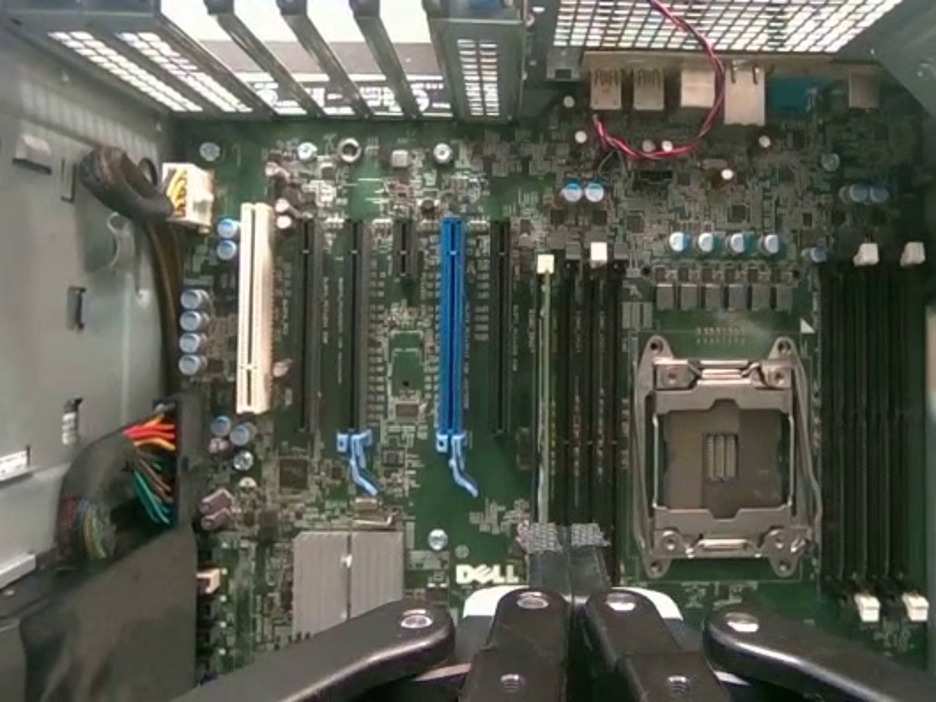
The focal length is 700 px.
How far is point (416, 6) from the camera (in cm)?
19.7
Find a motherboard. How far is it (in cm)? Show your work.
Position in the image: (476, 335)
Edge pixels: (190, 386), (915, 374)
Span in the image = sqrt((915 - 190)**2 + (386 - 374)**2) = 725 px
Actual span ~ 31.4 cm
Depth = focal length * actual span / span in the image = 700 * 31.4 / 725 = 30.3 cm
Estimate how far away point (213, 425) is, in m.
0.287
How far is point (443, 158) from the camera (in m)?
0.301
